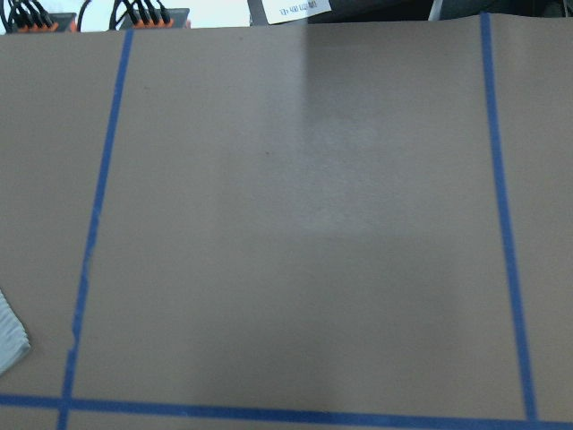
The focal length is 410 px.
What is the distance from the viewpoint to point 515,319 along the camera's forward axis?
1.165 ft

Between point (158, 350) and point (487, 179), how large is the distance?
0.345m

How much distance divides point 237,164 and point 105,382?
0.238 meters

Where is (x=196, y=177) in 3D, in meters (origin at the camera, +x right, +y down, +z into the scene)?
(-0.093, -0.037, 0.423)

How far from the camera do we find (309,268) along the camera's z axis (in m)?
0.384

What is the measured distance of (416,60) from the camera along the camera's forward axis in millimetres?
437

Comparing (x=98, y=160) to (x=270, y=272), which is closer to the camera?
(x=270, y=272)

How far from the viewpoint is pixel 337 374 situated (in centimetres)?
35.5

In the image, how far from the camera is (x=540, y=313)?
355mm

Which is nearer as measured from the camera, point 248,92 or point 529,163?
point 529,163

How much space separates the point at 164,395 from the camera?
36.4 cm

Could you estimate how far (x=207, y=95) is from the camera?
450 millimetres

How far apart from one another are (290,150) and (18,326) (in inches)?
12.32

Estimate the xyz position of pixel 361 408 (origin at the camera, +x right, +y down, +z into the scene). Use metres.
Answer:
(0.061, 0.163, 0.346)

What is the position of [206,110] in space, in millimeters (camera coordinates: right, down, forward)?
(-87, -111, 445)

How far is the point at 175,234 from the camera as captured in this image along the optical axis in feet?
1.337

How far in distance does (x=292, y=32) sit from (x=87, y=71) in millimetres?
239

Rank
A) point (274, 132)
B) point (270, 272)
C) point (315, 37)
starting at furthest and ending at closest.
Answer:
point (315, 37) → point (274, 132) → point (270, 272)

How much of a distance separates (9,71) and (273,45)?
31.4cm

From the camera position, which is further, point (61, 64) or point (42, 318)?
point (61, 64)

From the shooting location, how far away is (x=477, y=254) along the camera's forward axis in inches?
14.72

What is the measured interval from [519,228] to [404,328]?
0.140 meters

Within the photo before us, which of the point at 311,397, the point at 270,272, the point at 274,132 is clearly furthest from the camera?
the point at 274,132
